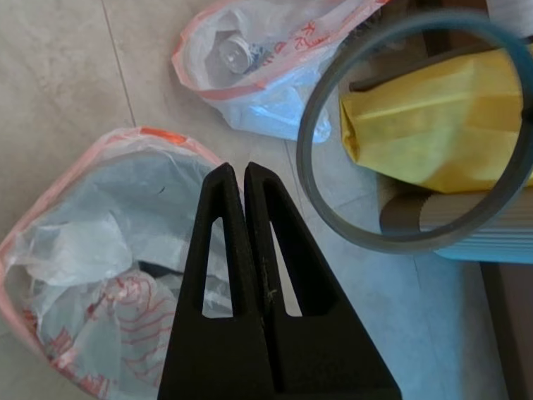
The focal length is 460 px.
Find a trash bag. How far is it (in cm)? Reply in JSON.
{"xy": [97, 244], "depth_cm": 42.4}
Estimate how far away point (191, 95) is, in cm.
80.5
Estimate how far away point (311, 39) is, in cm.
64.2
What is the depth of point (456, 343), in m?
1.115
